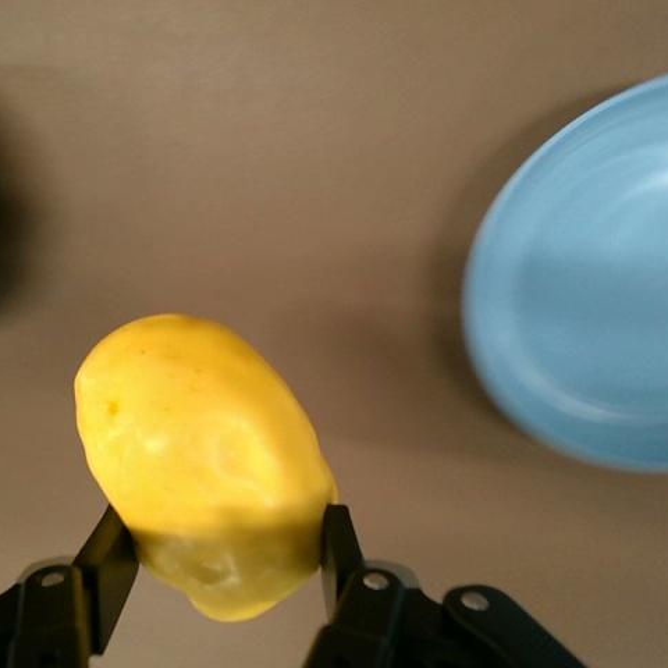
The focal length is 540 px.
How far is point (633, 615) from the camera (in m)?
0.345
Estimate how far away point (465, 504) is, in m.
0.347
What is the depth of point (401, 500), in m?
0.356
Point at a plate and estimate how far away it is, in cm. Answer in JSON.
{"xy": [587, 285], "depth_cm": 28.7}
